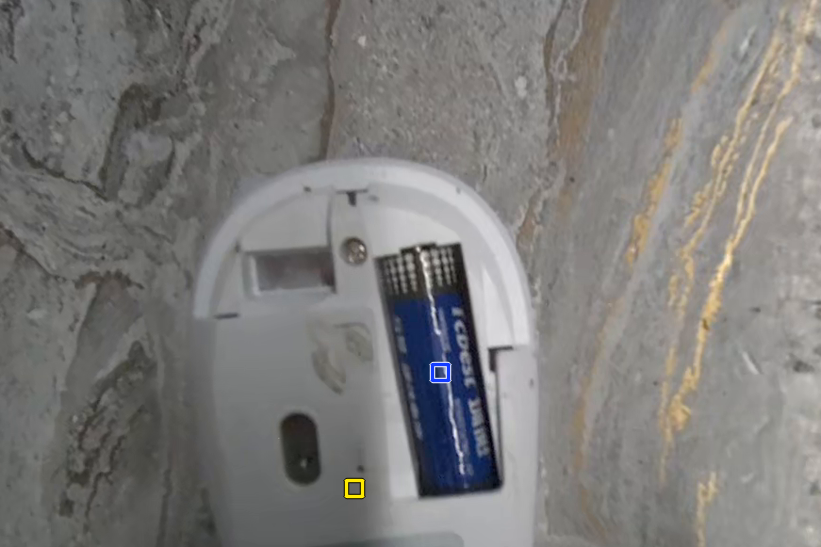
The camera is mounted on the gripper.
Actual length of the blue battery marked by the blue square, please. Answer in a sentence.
Lengthwise, the blue battery marked by the blue square comes in at around 1.6 inches.
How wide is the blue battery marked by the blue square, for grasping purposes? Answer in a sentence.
The blue battery marked by the blue square measures 0.6 inches across.
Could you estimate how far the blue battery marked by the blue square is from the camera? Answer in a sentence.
Seen from the camera, the blue battery marked by the blue square lies at a depth of 4.3 inches.
